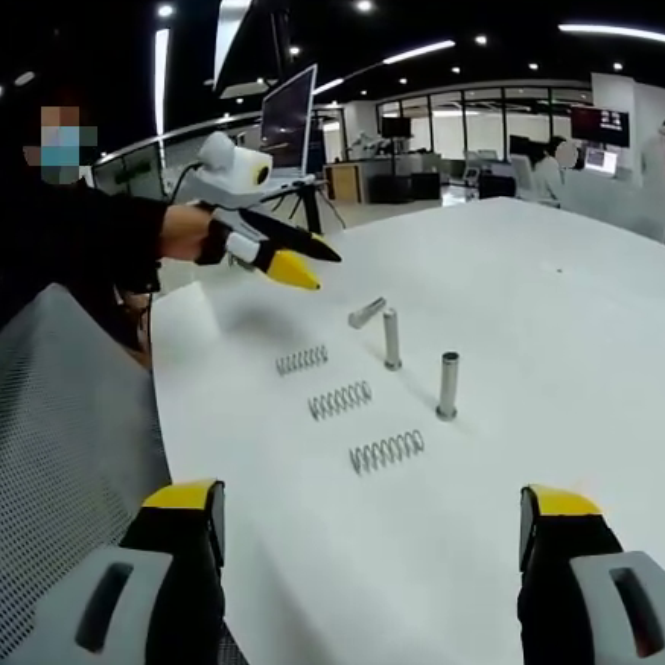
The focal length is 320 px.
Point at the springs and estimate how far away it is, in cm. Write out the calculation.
Position in the image: (340, 399)
Endpoints: (309, 411), (371, 389)
Size in pixels = sqrt((371 - 309)**2 + (411 - 389)**2) = 66 px
Physical size ~ 5.7 cm
Distance from the camera = focal length * physical size / size in pixels = 320 * 5.7 / 66 = 27.6 cm
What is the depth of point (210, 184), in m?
0.266
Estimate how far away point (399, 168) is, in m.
4.590
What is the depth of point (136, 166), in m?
4.085
